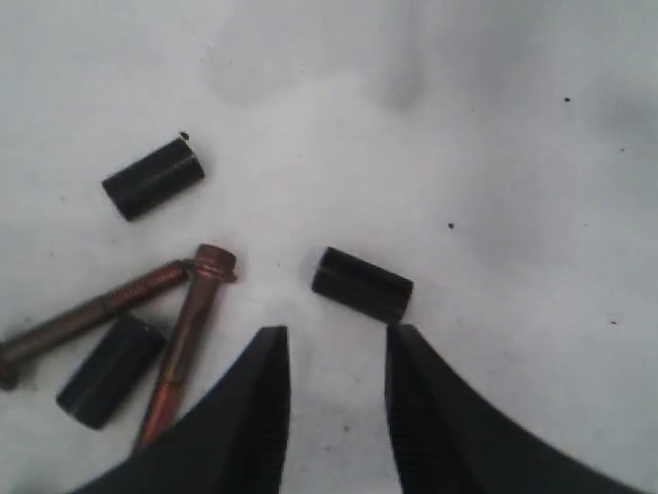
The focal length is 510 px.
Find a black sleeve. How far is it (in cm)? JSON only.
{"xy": [362, 285], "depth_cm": 17.8}
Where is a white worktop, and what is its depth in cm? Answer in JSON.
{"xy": [514, 154], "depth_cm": 21.9}
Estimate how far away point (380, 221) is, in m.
0.202
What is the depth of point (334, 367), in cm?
18.1
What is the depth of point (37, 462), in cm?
16.3
